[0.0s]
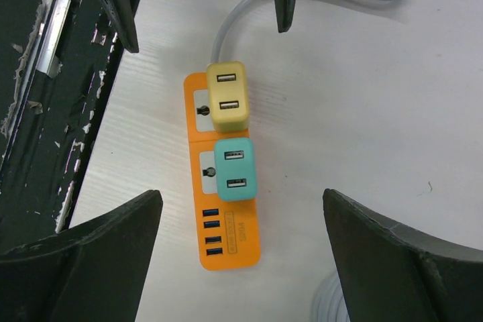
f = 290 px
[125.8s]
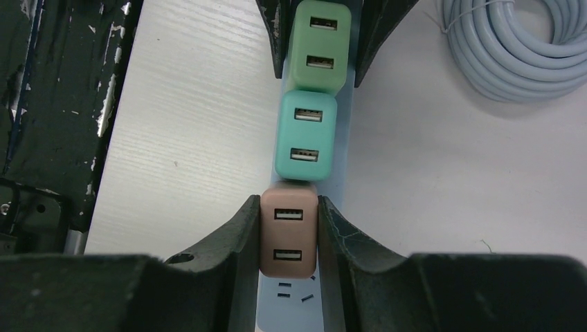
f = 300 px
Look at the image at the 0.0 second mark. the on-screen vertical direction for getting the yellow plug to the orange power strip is down
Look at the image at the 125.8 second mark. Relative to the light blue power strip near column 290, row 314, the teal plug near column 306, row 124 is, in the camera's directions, 7 millimetres right, 100 millimetres up and 34 millimetres back.
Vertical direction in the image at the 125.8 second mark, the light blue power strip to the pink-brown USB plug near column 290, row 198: up.
